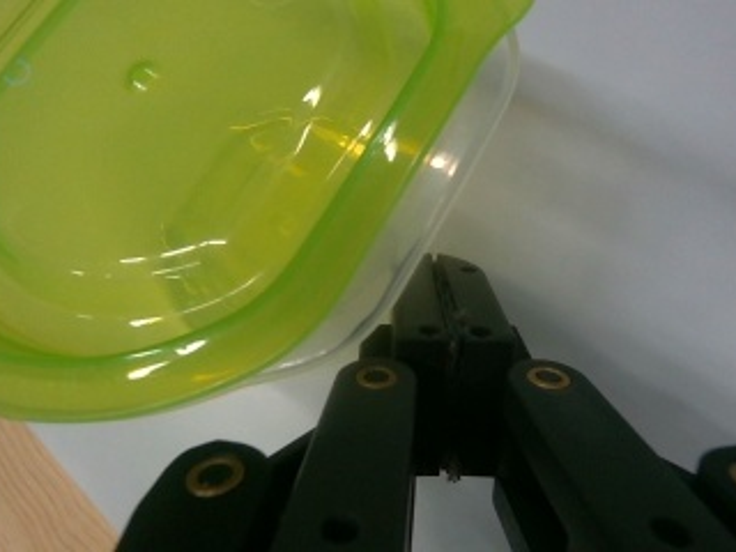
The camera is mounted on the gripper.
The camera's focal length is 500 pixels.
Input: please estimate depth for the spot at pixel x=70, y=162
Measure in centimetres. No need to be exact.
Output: Looks like 17 cm.
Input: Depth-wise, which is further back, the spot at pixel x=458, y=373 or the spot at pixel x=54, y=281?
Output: Looks like the spot at pixel x=54, y=281.
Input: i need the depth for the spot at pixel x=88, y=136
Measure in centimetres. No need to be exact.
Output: Its depth is about 17 cm.
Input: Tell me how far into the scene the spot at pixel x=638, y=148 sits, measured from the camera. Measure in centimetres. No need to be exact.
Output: 12 cm, roughly.
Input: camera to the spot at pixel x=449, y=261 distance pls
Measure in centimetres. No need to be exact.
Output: The spot at pixel x=449, y=261 sits about 11 cm away.
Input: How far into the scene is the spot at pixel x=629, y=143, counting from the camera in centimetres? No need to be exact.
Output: 12 cm, roughly.
